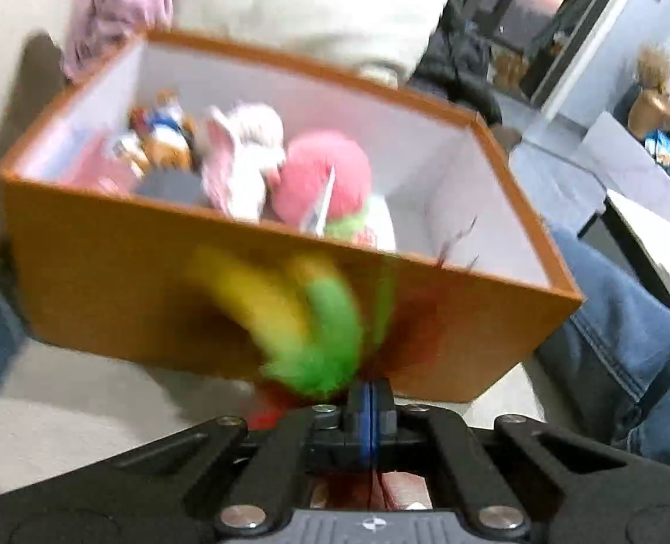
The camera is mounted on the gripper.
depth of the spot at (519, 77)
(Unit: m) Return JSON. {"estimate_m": 2.768}
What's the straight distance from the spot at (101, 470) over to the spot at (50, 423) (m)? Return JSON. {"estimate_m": 0.164}
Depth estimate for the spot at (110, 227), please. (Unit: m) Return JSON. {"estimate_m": 0.149}
